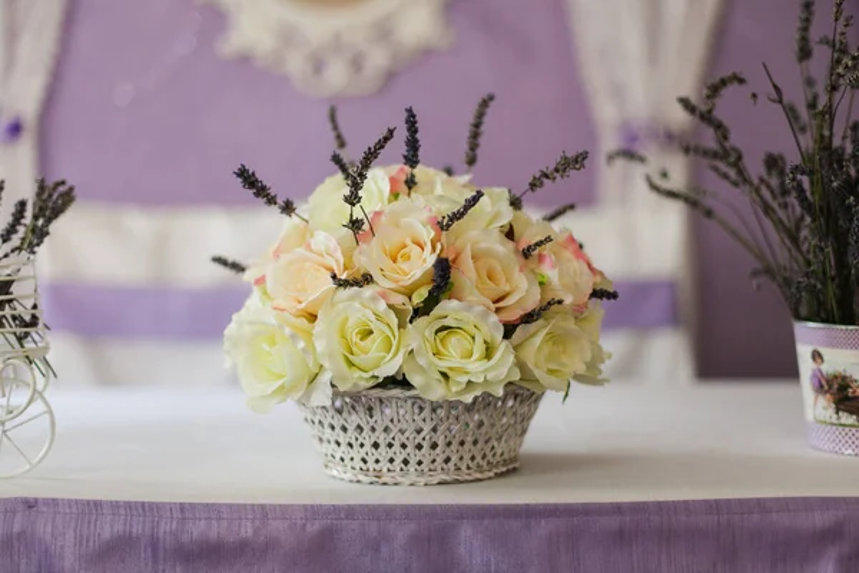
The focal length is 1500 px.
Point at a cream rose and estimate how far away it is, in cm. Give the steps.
Pixel: (274, 357)
Edges: (236, 313), (312, 403)
Size in the image = sqrt((312 - 236)^2 + (403 - 313)^2) = 118 px
Real size ≈ 9.9 cm
Distance from the camera = focal length * real size / size in the image = 1500 * 9.9 / 118 = 125.8 cm
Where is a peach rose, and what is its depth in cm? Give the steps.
Pixel: (400, 247)
Edges: (387, 288), (414, 202)
Size in the image = sqrt((414 - 387)^2 + (288 - 202)^2) = 90 px
Real size ≈ 7.4 cm
Distance from the camera = focal length * real size / size in the image = 1500 * 7.4 / 90 = 123.3 cm
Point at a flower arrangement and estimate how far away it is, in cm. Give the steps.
Pixel: (417, 284)
Edges: (219, 264), (609, 281)
Size in the image = sqrt((609 - 219)^2 + (281 - 264)^2) = 390 px
Real size ≈ 32.2 cm
Distance from the camera = focal length * real size / size in the image = 1500 * 32.2 / 390 = 123.8 cm
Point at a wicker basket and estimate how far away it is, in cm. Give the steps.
Pixel: (420, 436)
Edges: (317, 439), (526, 430)
Size in the image = sqrt((526 - 317)^2 + (439 - 430)^2) = 209 px
Real size ≈ 17.6 cm
Distance from the camera = focal length * real size / size in the image = 1500 * 17.6 / 209 = 126.3 cm
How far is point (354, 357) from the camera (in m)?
1.21
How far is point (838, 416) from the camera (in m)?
1.36
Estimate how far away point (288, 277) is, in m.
1.25
